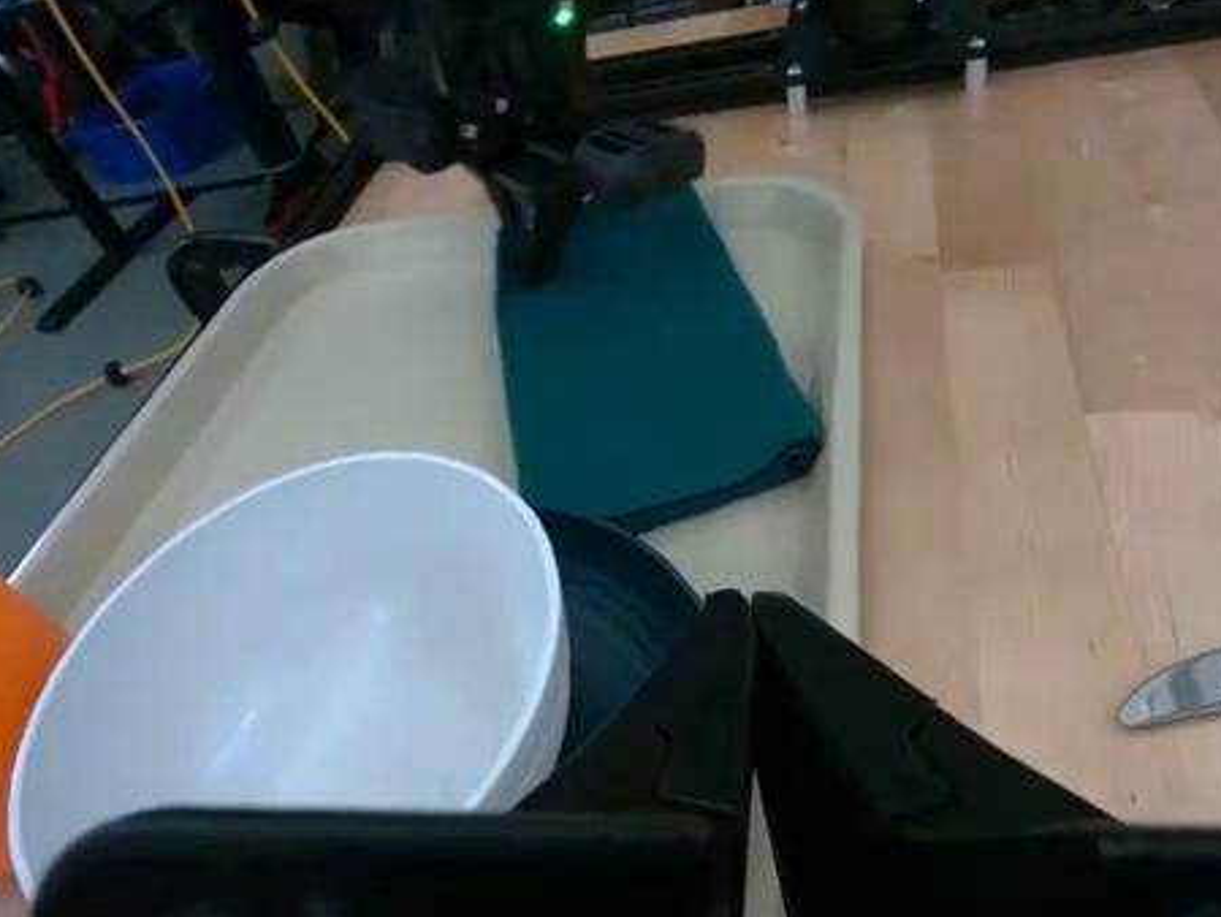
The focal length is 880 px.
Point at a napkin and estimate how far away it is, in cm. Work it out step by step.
Location: (644, 370)
Endpoints: (508, 408), (763, 318)
Size in pixels = sqrt((763 - 508)**2 + (408 - 318)**2) = 270 px
Real size ~ 12.3 cm
Distance from the camera = focal length * real size / size in pixels = 880 * 12.3 / 270 = 40.1 cm
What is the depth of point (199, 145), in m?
3.168
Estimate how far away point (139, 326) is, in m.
2.530
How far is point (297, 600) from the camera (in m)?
0.290
